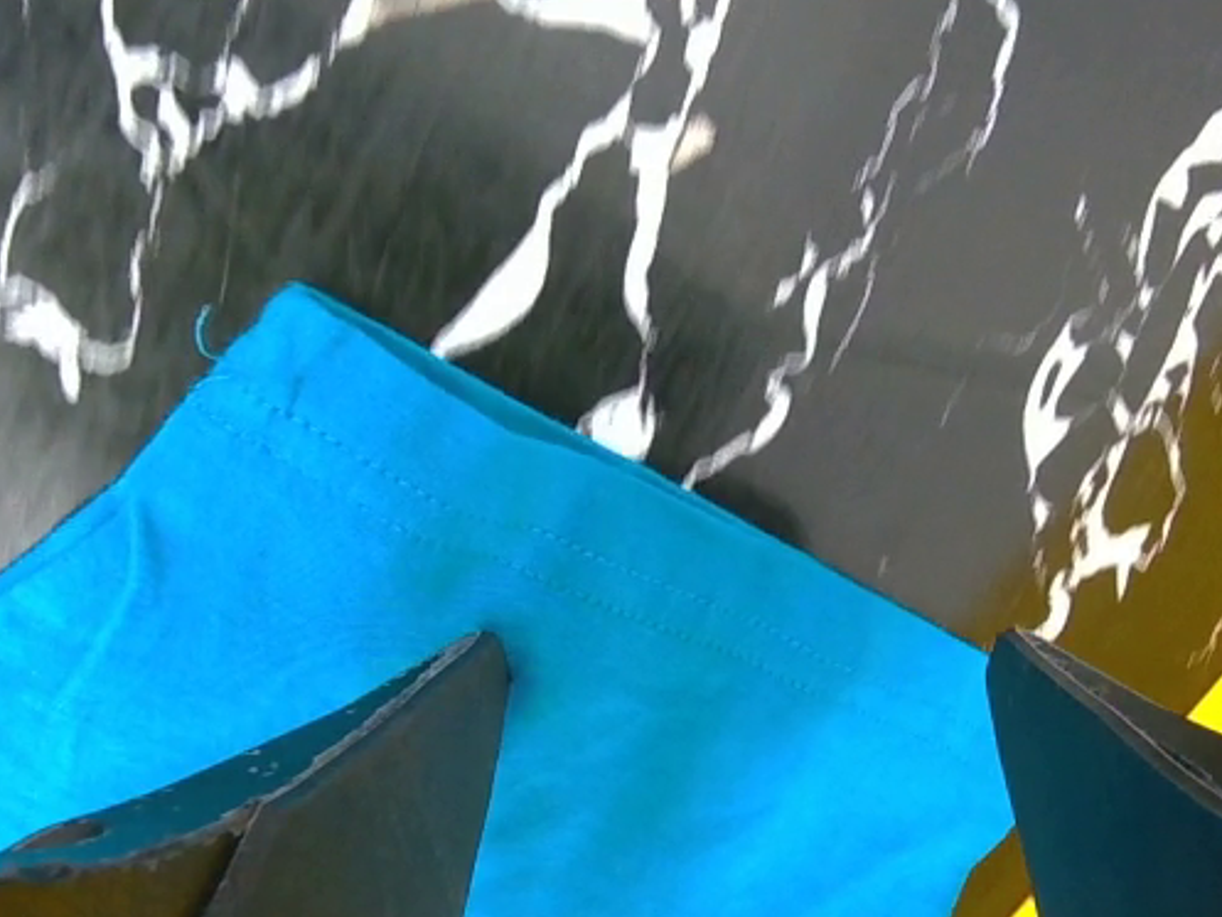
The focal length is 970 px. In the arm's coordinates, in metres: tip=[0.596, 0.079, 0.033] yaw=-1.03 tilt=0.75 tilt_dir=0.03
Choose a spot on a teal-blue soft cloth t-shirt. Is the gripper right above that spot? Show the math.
Teal-blue soft cloth t-shirt: at (748, 807)
Where the gripper would land: (700, 619)
Error right in the picture ≈ 0.009 m
Error up in the picture ≈ -0.038 m
Picture right, in the arm's axes = (cos(yaw), sin(yaw)) = (cos(-1.03), sin(-1.03)) = (0.515, -0.857)
Picture up, in the arm's axes = (-sin(yaw), cos(yaw)) = (0.857, 0.515)
Move = error right * picture right + error up * picture up = 0.009 * (0.515, -0.857) + (-0.038) * (0.857, 0.515) = (-0.028, -0.027) m
Target = tip + move = (0.596, 0.079) + (-0.028, -0.027) = (0.568, 0.052) m
Distance to move = sqrt((-0.028)^2 + (-0.027)^2) = 0.039 m
Lined up (within 0.02 m)? 0.039 >= 0.02, so no
